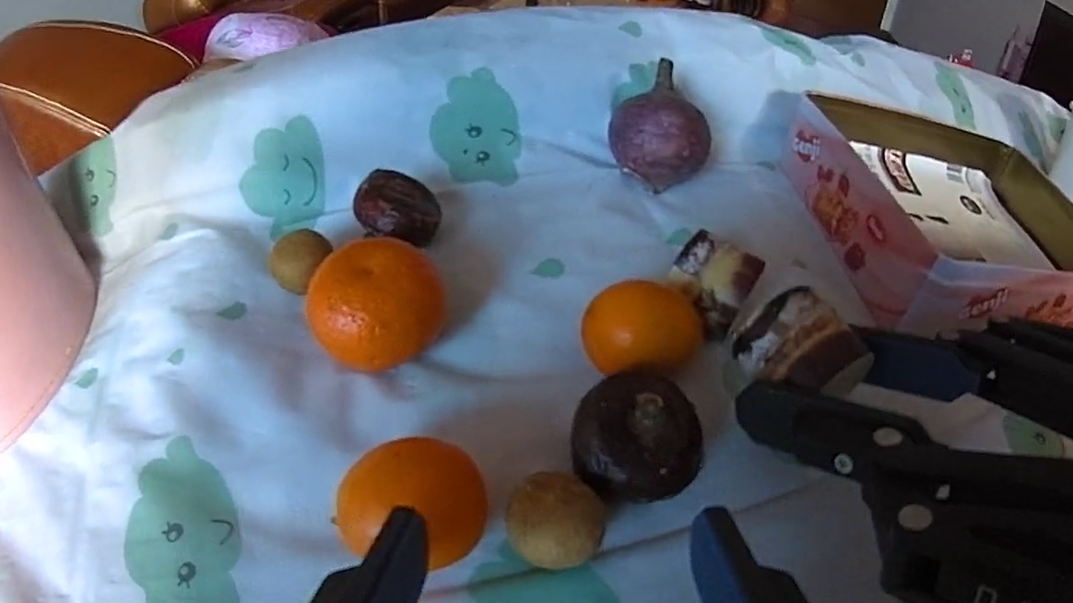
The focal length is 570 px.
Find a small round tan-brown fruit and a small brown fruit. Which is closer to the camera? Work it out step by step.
Small round tan-brown fruit: pixel (555, 514), depth ≈ 13.8 cm
Small brown fruit: pixel (391, 206), depth ≈ 20.6 cm
Compare the depths: 13.8 < 20.6
Answer: small round tan-brown fruit
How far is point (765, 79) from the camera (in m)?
0.282
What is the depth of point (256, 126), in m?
0.223
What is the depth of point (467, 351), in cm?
19.5
